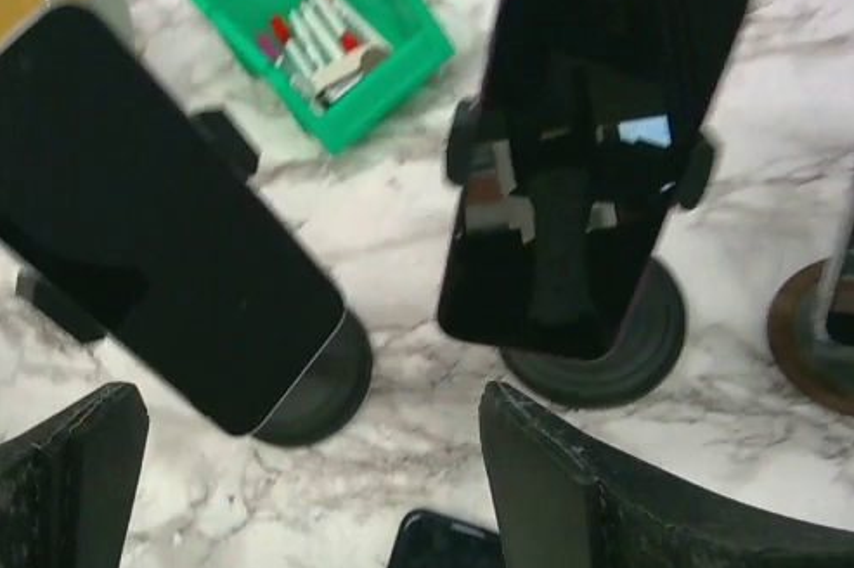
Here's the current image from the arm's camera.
Given the gripper's current pointing direction, how far ahead of the fingertips is the black phone stand located at (839, 378)? (in cm) Approximately 11.8 centimetres.
Along the gripper's axis, how far is the black clamp stand located at (326, 395) ahead of the jaws? (in cm) Estimated 16.2 centimetres.
In this picture, the black phone stand located at (839, 378) is left of the gripper or right? The black phone stand located at (839, 378)? right.
